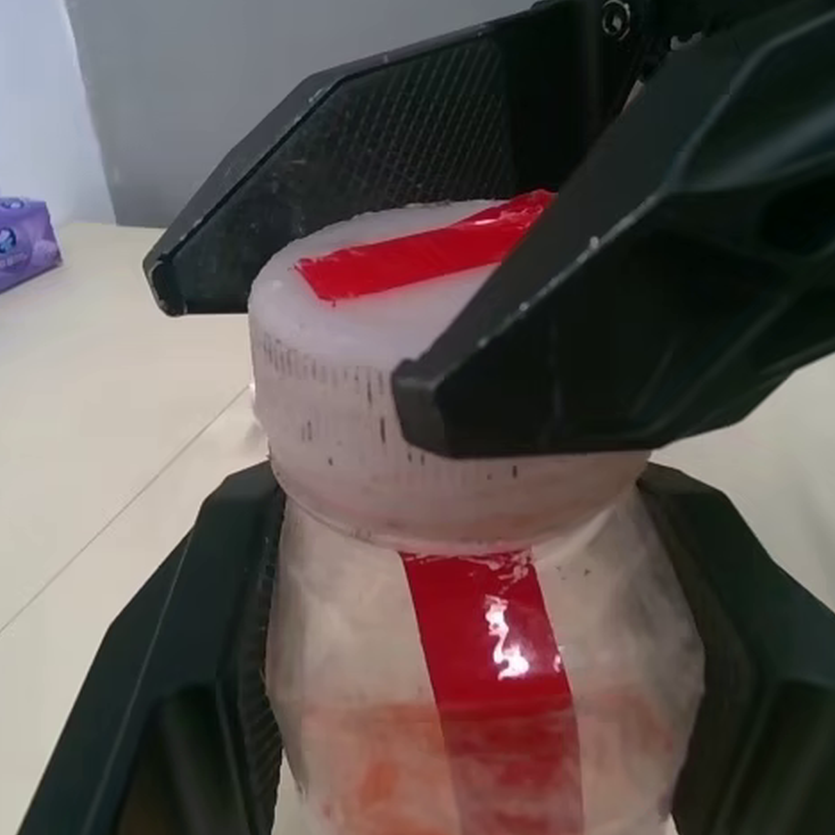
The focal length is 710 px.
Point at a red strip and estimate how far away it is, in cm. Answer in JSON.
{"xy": [504, 698], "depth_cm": 6.0}
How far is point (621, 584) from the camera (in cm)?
6.6
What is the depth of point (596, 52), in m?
0.092
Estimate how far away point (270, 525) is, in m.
0.074
